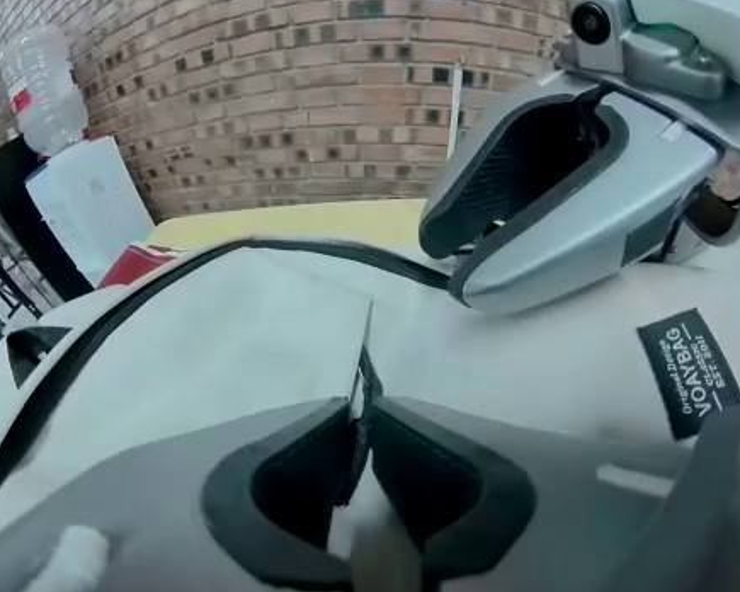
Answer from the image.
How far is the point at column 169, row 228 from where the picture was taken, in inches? 10.6 in from the camera.
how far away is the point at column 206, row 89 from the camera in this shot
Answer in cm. Its depth is about 56.0 cm.
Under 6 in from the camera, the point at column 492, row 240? Yep.
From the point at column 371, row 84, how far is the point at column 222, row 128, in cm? approx 50.7 cm
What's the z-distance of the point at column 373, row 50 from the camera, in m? Close to 0.507 m.
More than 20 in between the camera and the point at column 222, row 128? Yep.
